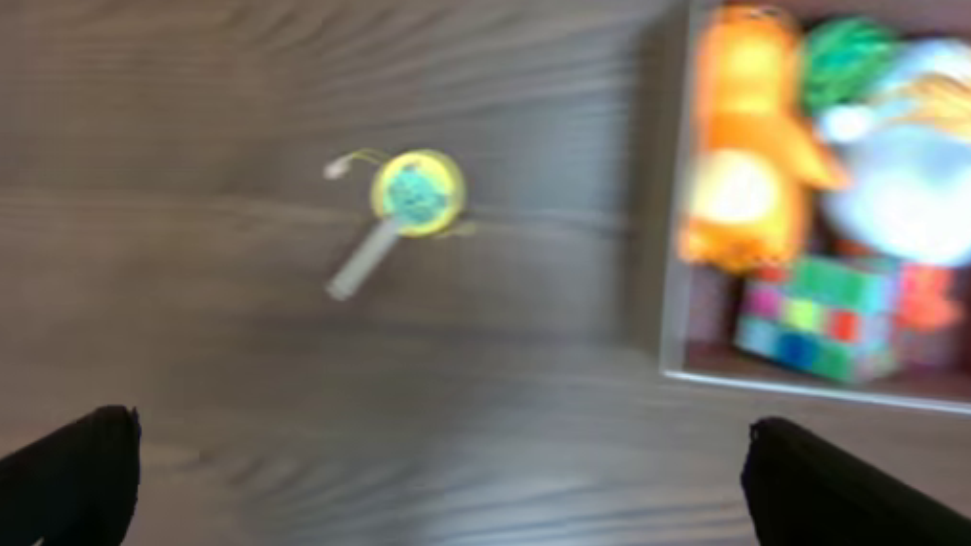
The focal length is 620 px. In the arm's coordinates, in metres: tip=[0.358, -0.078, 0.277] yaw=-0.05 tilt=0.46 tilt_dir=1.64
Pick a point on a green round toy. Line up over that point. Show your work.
Green round toy: pixel (851, 43)
Spot straight below the gripper: (472, 272)
Gap right in the picture ~ 0.201 m
Gap up in the picture ~ 0.127 m
Picture right, in the arm's axes = (cos(yaw), sin(yaw)) = (cos(-0.05), sin(-0.05)) = (0.999, -0.050)
Picture up, in the arm's axes = (-sin(yaw), cos(yaw)) = (0.050, 0.999)
Move = gap right * picture right + gap up * picture up = 0.201 * (0.999, -0.050) + 0.127 * (0.050, 0.999) = (0.207, 0.117) m
New position = tip + move = (0.358, -0.078) + (0.207, 0.117) = (0.565, 0.039) m
Distance to move = sqrt(0.207**2 + 0.117**2) = 0.238 m
Already lined up (within 0.02 m)? 0.238 >= 0.02, so no
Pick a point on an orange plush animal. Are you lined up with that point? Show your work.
Orange plush animal: pixel (761, 161)
Spot straight below the gripper: (472, 272)
Gap right in the picture ~ 0.142 m
Gap up in the picture ~ 0.061 m
Picture right, in the arm's axes = (cos(yaw), sin(yaw)) = (cos(-0.05), sin(-0.05)) = (0.999, -0.050)
Picture up, in the arm's axes = (-sin(yaw), cos(yaw)) = (0.050, 0.999)
Move = gap right * picture right + gap up * picture up = 0.142 * (0.999, -0.050) + 0.061 * (0.050, 0.999) = (0.145, 0.054) m
New position = tip + move = (0.358, -0.078) + (0.145, 0.054) = (0.503, -0.024) m
Distance to move = sqrt(0.145**2 + 0.054**2) = 0.155 m
Lined up (within 0.02 m)? 0.155 >= 0.02, so no
